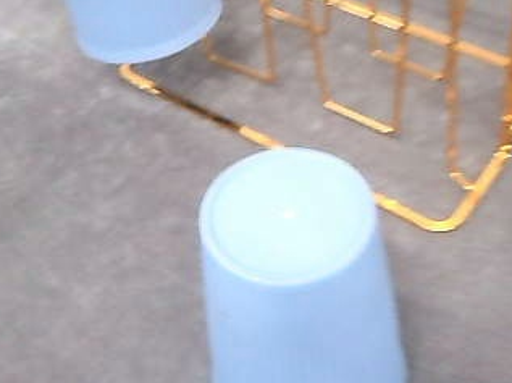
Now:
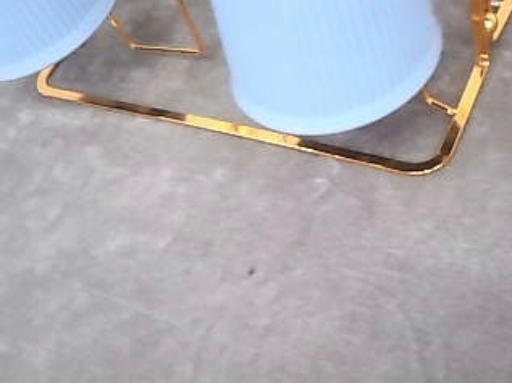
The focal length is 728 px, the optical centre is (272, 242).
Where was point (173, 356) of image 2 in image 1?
[202, 325]
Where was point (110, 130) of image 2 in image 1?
[179, 124]
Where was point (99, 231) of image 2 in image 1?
[155, 208]
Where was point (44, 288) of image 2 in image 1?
[99, 243]
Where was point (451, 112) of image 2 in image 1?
[469, 188]
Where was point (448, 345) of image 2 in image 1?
[428, 370]
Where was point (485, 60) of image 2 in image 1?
[505, 153]
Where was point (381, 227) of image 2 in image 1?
[395, 264]
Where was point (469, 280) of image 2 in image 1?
[456, 324]
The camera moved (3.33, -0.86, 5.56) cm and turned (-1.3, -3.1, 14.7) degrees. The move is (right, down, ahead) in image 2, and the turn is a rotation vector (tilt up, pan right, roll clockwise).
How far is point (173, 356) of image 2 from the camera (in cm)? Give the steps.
Same point in image 1: (202, 325)
Lens distortion: small
Corrected for the turn = (202, 325) rotated by (1.3, 3.1, -14.7) degrees = (262, 318)
Parallax in x = 262 - 173 = 89 px
Pixels from centre = 262 - 272 = -10 px
Depth = (focal length * move right - pixels from centre * move ahead) / parallax = (728 * 3.33 - (-10) * 5.56) / 89 = (2424.24 - (-55.6)) / 89 = 2479.84 / 89 = 27.9 cm
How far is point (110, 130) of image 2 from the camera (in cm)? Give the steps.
Same point in image 1: (179, 124)
Lens distortion: small
Corrected for the turn = (179, 124) rotated by (1.3, 3.1, -14.7) degrees = (189, 130)
Parallax in x = 189 - 110 = 79 px
Pixels from centre = 189 - 272 = -83 px
Depth = (focal length * move right - pixels from centre * move ahead) / parallax = (728 * 3.33 - (-83) * 5.56) / 79 = (2424.24 - (-461.48)) / 79 = 2885.72 / 79 = 36.5 cm
